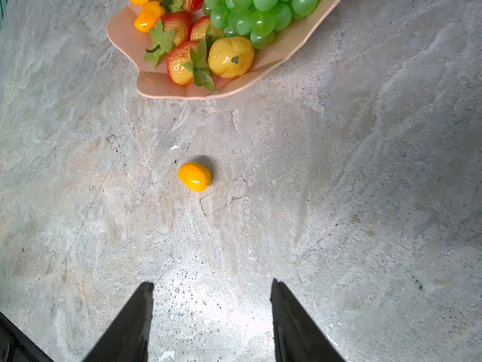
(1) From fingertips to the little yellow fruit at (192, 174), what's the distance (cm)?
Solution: 14.9 cm
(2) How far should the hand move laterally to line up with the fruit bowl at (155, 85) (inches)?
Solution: 2.0 in left
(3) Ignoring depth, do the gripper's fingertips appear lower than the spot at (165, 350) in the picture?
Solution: no
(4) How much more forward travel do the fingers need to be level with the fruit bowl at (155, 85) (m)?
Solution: 0.174 m
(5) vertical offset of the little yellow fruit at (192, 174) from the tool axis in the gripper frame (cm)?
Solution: 2.9 cm down
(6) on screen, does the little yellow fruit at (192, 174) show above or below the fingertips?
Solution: above
